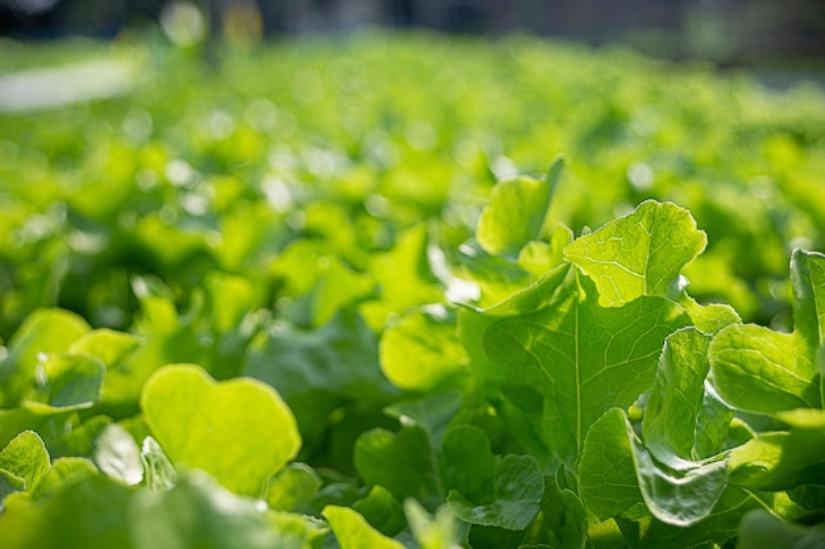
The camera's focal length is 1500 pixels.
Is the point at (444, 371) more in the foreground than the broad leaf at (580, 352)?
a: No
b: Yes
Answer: a: No
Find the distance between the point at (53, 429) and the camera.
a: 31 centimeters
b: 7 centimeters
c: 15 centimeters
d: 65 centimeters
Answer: d: 65 centimeters
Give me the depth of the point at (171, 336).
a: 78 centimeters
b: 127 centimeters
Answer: a: 78 centimeters
